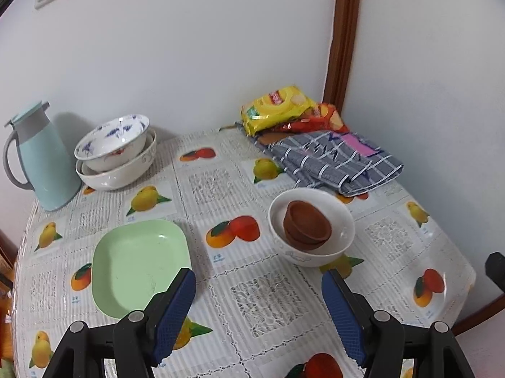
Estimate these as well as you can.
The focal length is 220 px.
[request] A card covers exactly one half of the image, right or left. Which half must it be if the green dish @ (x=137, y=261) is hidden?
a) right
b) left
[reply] b)
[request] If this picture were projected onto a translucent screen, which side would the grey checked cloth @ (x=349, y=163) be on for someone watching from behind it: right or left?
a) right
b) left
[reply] b)
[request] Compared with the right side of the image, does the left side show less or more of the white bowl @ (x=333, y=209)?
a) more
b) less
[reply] b)
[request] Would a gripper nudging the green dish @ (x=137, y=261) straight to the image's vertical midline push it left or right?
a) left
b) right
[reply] b)
